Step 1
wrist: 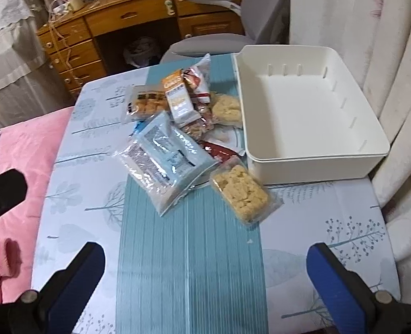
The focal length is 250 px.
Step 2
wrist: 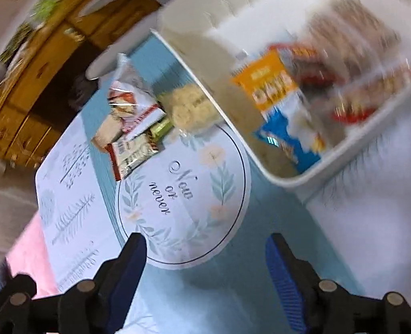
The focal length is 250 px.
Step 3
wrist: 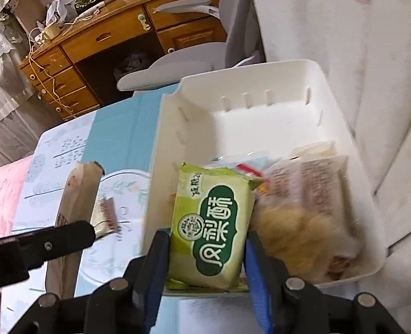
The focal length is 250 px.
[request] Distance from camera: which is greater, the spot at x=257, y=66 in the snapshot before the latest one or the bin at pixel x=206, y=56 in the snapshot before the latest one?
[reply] The bin at pixel x=206, y=56 in the snapshot before the latest one is more distant.
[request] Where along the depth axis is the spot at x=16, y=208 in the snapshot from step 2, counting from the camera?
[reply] Somewhere near 118.4 cm.
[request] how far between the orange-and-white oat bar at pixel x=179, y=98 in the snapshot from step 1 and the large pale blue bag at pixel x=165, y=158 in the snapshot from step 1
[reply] Somewhere around 12.9 cm.
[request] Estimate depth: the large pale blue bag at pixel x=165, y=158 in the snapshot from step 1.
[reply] 41.1 cm from the camera.
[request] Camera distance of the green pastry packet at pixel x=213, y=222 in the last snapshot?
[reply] 11.6 cm.
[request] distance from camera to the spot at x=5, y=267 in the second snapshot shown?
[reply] It's about 72.2 cm away.
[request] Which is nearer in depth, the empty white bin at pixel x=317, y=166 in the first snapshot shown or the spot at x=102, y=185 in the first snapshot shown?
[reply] Looks like the empty white bin at pixel x=317, y=166 in the first snapshot shown.
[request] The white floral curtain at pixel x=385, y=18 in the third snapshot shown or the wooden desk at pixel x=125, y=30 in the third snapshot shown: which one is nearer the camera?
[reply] The white floral curtain is closest.
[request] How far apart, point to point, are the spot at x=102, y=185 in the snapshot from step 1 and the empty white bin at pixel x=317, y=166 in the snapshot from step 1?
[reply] My estimate is 38.4 cm.
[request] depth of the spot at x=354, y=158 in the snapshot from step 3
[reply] Looks like 23.5 cm.
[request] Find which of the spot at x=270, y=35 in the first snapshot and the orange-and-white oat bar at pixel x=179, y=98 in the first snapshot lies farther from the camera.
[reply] the spot at x=270, y=35 in the first snapshot
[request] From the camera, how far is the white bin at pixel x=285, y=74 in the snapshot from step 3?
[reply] Close to 35.4 cm.
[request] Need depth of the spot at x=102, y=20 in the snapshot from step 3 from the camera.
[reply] About 91.0 cm.
